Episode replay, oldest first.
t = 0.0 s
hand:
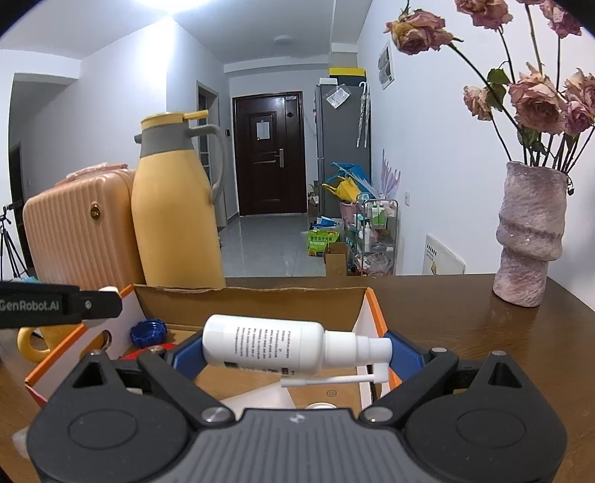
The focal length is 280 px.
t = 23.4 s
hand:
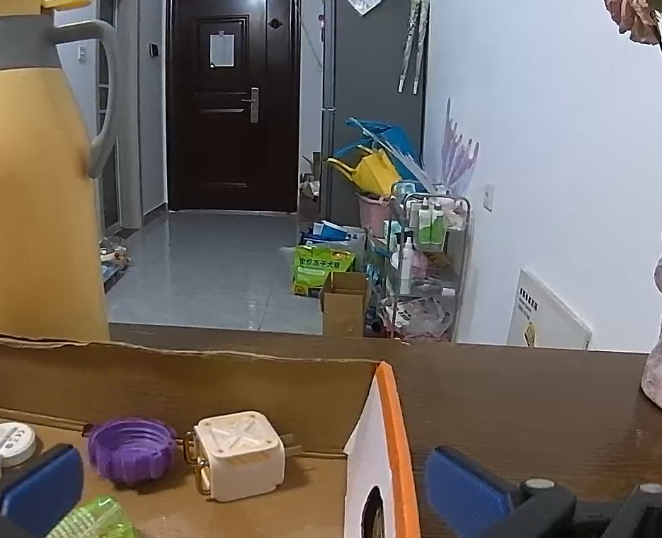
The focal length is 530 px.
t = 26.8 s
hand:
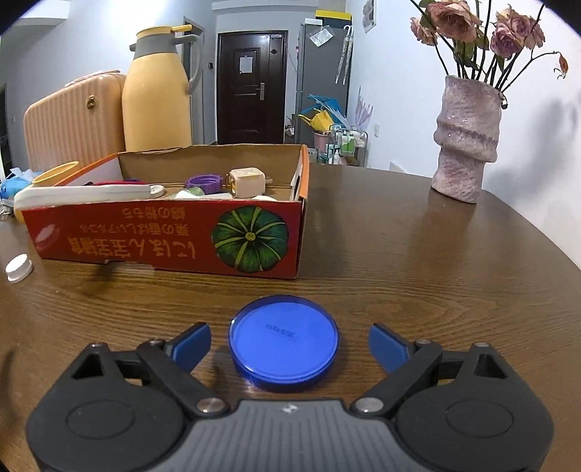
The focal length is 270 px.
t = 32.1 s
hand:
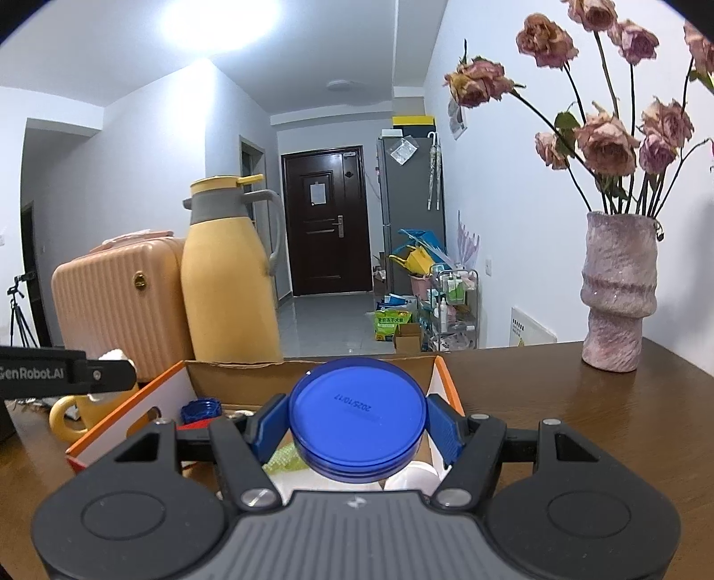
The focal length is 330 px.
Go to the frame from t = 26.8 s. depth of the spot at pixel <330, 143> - 2074 millimeters
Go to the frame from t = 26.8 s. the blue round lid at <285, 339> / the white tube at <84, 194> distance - 228 millimeters
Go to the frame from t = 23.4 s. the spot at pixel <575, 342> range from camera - 1033 millimeters
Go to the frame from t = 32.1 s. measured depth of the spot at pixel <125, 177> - 2366 millimeters
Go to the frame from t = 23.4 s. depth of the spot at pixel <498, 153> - 1635 millimeters
